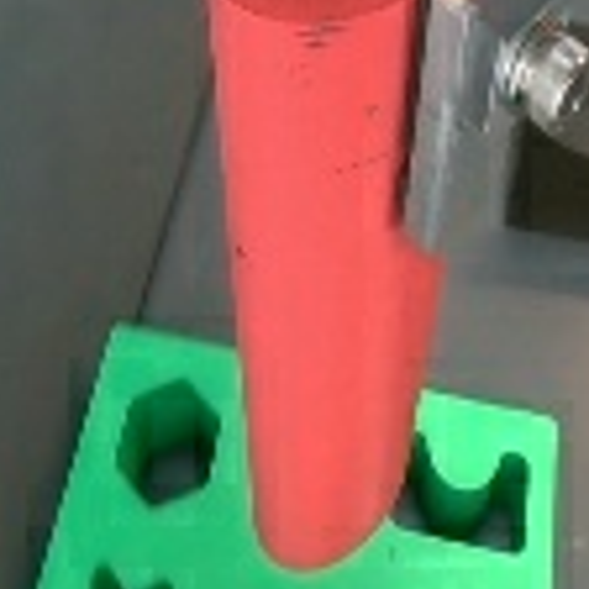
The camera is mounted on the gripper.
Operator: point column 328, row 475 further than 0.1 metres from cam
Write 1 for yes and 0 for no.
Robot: 1
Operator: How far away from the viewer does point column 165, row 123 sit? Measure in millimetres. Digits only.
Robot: 530
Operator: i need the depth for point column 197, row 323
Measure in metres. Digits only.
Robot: 0.493
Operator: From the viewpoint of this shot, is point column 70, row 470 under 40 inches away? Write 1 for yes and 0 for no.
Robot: 1
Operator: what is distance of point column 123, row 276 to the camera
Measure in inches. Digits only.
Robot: 19.2
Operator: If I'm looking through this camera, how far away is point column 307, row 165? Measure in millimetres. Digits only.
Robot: 133
